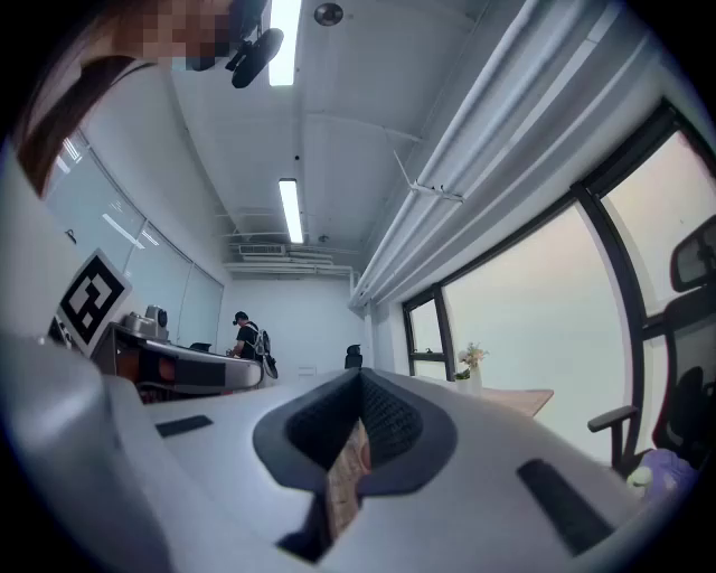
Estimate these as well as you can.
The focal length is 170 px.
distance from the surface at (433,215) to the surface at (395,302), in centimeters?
Looks like 192.0 centimeters.

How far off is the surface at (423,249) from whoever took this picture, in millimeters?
Approximately 1701 millimeters.

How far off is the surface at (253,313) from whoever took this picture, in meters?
I'd estimate 3.230 meters.

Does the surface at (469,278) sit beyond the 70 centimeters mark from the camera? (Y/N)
Y

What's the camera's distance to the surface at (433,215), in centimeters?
It's roughly 117.1 centimeters from the lens.

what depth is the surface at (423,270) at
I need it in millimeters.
The depth is 1845 millimeters.

